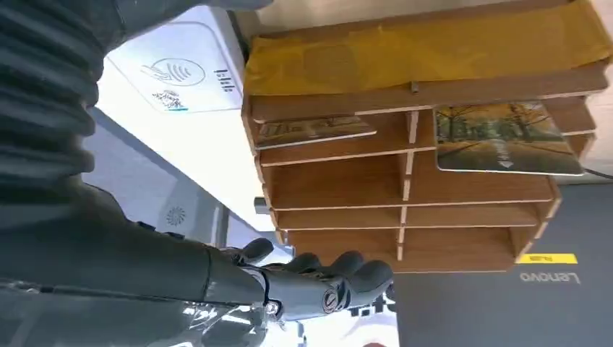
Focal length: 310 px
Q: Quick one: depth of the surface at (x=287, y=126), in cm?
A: 17.9 centimetres
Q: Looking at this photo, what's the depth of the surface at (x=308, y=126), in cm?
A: 17.2 centimetres
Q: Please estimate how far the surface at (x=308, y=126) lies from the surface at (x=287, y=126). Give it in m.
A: 0.014 metres
